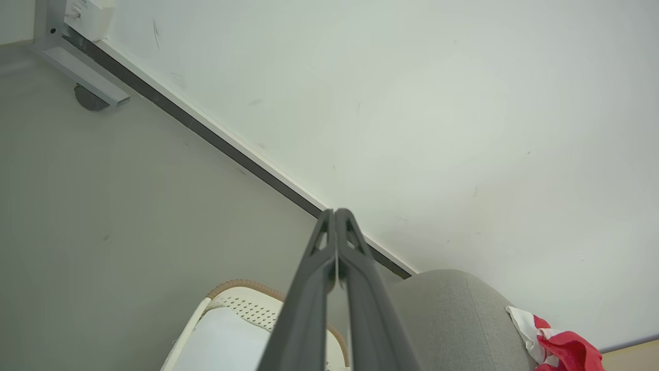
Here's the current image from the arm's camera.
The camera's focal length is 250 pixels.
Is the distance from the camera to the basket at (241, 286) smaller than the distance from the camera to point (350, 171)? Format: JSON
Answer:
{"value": true}
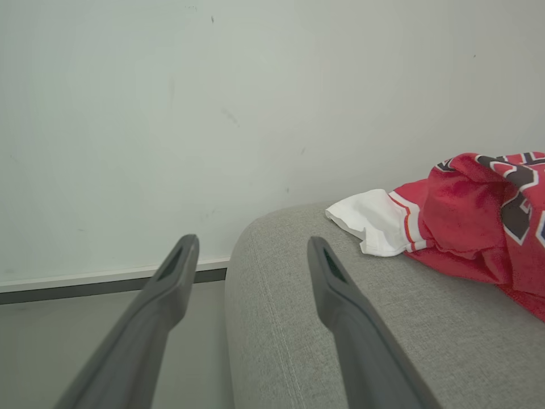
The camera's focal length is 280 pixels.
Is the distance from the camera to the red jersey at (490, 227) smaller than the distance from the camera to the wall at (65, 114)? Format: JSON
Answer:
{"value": true}
